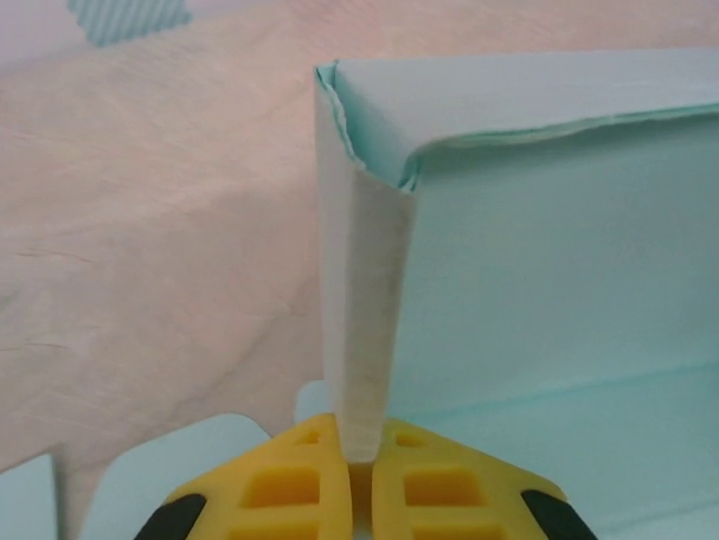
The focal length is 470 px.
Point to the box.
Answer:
[602, 445]

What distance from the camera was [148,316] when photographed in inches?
9.69

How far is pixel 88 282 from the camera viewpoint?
262 millimetres

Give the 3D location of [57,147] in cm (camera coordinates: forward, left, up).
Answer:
(32.7, 21.5, 8.7)

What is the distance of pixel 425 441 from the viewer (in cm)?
7.9

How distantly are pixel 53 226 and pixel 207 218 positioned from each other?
10.0cm

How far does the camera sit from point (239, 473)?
69 millimetres

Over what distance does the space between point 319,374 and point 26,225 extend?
0.22 meters

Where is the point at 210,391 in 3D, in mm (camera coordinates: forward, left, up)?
(221, 71, -58)

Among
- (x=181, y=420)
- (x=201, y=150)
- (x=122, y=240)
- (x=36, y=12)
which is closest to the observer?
(x=181, y=420)

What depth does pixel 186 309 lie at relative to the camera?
24.6cm

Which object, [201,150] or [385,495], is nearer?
[385,495]

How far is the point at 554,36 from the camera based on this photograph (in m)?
0.35

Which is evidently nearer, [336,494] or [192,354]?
[336,494]

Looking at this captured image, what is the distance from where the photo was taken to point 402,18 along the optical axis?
376 millimetres

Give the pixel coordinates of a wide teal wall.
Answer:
[566,280]

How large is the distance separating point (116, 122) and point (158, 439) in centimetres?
24.0

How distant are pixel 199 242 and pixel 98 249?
62 mm

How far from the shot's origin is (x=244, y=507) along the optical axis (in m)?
0.06
